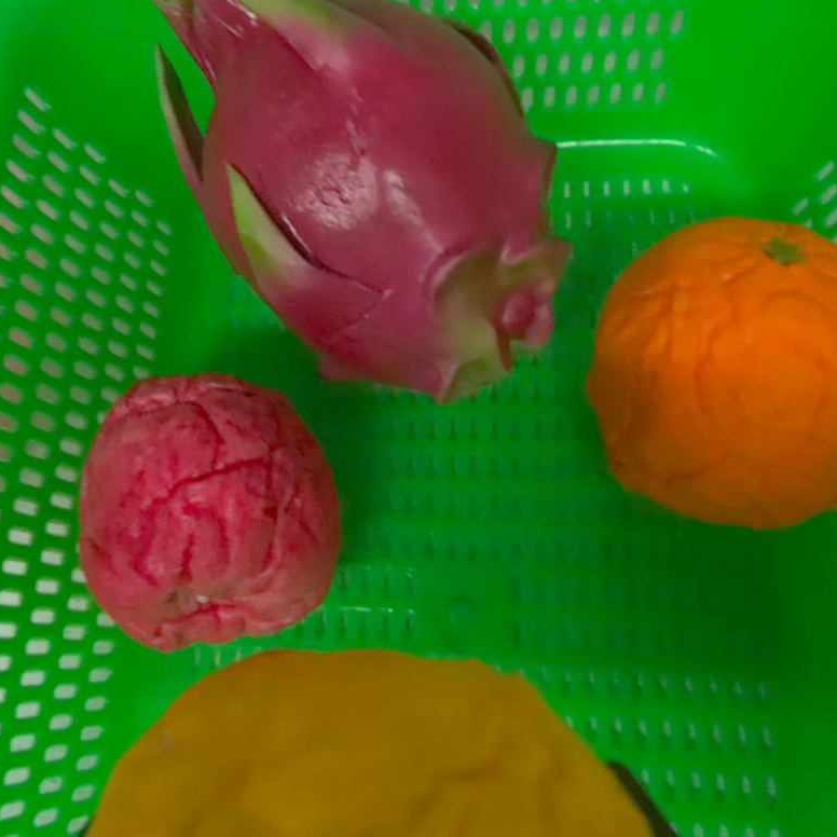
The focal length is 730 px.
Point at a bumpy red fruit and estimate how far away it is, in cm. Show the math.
Pixel: (210, 513)
Endpoints: (81, 527), (334, 488)
Apparent size = sqrt((334 - 81)**2 + (527 - 488)**2) = 256 px
Real size ~ 6.4 cm
Depth = focal length * real size / apparent size = 730 * 6.4 / 256 = 18.2 cm
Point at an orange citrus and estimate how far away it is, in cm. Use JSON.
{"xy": [742, 373], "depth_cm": 16.3}
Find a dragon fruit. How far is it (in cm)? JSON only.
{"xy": [355, 196], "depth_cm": 17.1}
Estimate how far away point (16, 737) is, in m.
0.188
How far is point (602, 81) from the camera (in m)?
0.239
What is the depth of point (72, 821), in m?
0.204
